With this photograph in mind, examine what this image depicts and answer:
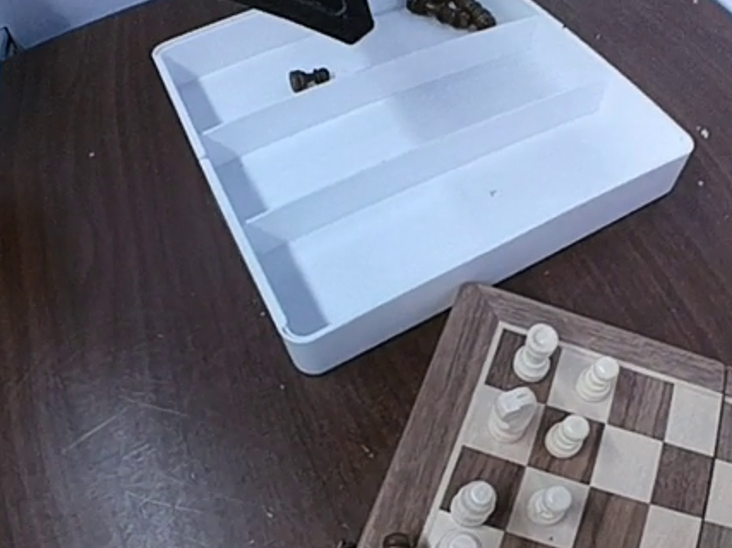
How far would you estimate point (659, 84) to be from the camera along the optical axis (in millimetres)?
402

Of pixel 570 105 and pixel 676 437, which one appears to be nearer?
pixel 676 437

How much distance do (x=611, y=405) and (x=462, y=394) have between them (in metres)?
0.07

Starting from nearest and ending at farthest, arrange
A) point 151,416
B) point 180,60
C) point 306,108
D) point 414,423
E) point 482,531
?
point 482,531 → point 414,423 → point 151,416 → point 306,108 → point 180,60

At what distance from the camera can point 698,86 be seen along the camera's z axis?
40.3 centimetres

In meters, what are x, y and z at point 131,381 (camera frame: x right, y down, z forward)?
(-0.128, 0.057, 0.295)

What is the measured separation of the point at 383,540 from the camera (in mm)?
222

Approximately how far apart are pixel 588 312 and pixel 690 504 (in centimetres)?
11.9

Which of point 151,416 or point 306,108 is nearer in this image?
point 151,416

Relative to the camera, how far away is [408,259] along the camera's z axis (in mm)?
322

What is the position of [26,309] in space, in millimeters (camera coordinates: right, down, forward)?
(-214, 20, 324)

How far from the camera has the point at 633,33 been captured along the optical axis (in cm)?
44.0

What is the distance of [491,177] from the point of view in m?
0.35

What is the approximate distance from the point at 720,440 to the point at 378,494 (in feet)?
0.55

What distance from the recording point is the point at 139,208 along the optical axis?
1.180ft

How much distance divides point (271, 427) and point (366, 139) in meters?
0.19

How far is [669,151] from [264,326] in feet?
0.88

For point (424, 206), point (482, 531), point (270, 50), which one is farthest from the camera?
point (270, 50)

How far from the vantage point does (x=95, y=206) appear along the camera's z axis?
0.36m

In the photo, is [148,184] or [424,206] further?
[148,184]

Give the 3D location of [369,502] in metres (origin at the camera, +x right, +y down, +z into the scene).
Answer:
(0.001, 0.106, 0.255)

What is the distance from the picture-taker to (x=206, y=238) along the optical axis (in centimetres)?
34.2

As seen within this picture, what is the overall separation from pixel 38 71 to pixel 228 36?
8.21 inches
